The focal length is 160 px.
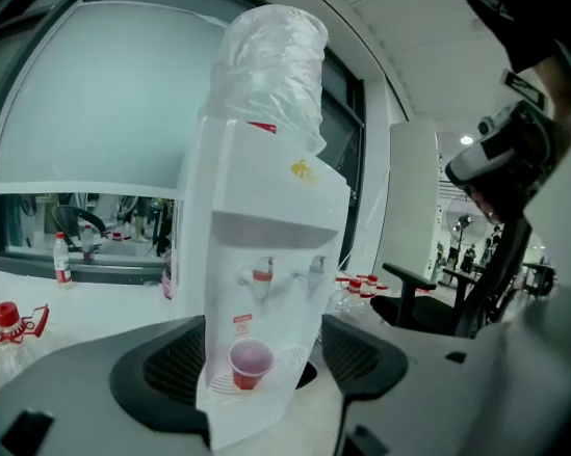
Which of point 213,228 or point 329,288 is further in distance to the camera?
point 329,288

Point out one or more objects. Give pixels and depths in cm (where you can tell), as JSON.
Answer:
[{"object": "water dispenser", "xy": [269, 234]}, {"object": "cup", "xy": [250, 361], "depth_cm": 21.6}]

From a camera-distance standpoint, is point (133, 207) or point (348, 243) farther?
point (348, 243)

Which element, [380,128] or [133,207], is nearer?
[133,207]

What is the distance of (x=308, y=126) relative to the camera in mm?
287

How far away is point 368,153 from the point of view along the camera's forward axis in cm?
142.4

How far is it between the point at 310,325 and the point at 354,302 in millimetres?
494

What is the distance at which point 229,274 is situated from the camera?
0.657ft

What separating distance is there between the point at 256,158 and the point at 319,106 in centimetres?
26.6

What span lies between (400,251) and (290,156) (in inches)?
53.81

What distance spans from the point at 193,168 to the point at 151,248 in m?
0.814

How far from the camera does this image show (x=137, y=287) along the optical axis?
1.552 ft

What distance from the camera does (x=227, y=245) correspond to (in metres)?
0.192

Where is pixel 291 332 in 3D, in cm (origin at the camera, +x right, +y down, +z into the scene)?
(1.8, 23.6, 31.0)

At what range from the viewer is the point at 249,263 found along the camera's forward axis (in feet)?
0.718

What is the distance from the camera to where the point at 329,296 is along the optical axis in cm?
33.2

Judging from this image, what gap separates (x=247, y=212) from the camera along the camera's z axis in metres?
0.169

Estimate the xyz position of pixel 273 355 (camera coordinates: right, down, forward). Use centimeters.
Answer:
(-1.6, 21.0, 21.0)
